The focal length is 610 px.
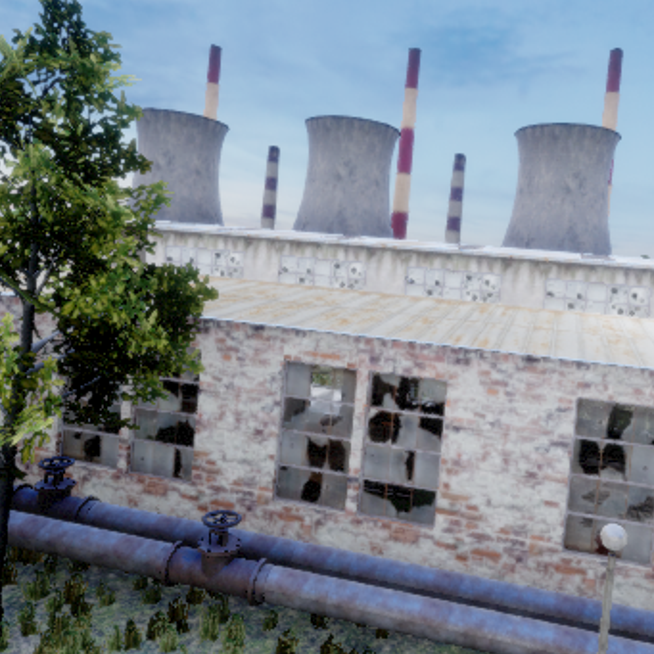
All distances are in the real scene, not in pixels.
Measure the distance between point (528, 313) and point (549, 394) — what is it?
5069 millimetres

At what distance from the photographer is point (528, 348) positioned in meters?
12.3

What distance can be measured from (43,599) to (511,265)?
2730 cm

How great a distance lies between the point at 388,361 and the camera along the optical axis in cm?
1300

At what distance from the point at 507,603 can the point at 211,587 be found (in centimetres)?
493

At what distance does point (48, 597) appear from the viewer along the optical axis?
40.1ft

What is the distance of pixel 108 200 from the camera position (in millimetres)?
9367

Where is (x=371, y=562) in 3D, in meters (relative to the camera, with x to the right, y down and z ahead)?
(0.86, 4.16, 11.05)

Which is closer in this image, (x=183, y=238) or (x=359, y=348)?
(x=359, y=348)

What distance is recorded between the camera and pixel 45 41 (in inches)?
361

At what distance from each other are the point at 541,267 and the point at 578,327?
19.0 m

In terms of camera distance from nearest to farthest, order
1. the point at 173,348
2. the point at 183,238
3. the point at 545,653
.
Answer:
the point at 545,653 < the point at 173,348 < the point at 183,238

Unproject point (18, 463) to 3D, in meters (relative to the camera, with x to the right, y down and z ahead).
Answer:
(-7.40, 3.31, 16.68)

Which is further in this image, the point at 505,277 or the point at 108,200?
the point at 505,277

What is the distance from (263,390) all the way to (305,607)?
5.05m

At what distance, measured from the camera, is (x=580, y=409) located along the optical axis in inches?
1219

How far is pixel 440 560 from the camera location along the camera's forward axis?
12.8 m

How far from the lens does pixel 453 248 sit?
3552 centimetres

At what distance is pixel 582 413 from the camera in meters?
29.8

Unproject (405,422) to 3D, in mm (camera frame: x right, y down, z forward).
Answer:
(3434, 3997, 25643)

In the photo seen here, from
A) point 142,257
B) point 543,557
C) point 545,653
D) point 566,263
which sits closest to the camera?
point 545,653

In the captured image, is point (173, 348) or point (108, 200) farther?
point (173, 348)

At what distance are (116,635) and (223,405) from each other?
5.08m
